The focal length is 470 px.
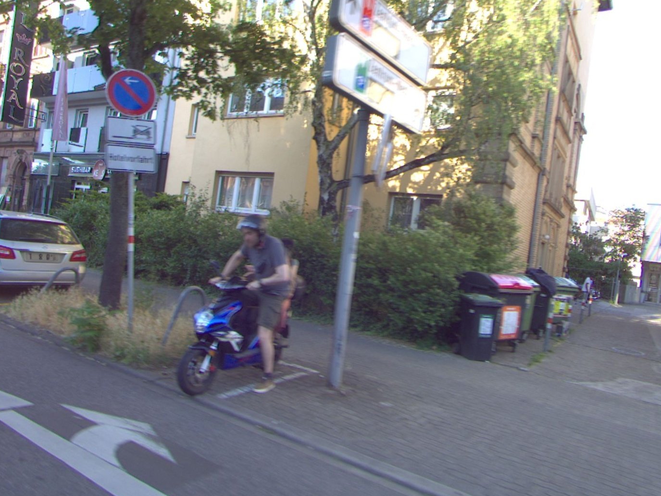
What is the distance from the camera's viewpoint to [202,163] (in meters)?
16.2

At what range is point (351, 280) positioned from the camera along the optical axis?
5422 millimetres

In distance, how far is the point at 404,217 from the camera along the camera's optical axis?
14.5m

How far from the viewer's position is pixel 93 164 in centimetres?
2315

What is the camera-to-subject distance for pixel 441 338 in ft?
28.7

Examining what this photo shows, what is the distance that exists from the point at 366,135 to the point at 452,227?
5.27 m

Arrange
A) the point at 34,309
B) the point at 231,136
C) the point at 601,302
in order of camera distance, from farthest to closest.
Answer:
the point at 601,302
the point at 231,136
the point at 34,309

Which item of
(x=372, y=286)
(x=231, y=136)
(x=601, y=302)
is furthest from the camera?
(x=601, y=302)

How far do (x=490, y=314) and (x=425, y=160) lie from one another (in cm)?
474

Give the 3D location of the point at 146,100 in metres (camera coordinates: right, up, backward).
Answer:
(-2.38, 1.84, -6.30)

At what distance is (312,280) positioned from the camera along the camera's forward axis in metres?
10.6

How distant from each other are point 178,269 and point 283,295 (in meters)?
7.88

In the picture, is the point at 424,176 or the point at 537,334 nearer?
the point at 537,334

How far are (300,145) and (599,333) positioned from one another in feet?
33.5

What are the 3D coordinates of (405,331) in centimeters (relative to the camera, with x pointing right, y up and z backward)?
(145, -156, -907)

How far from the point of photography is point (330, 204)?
12076 millimetres

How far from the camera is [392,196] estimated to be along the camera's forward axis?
14538 mm

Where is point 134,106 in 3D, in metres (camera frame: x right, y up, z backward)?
(-2.51, 1.75, -6.25)

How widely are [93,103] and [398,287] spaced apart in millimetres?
21150

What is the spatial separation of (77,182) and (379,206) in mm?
17440

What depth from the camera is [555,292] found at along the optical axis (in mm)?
10643

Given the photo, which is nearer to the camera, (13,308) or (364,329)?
(13,308)

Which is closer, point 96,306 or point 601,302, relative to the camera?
point 96,306
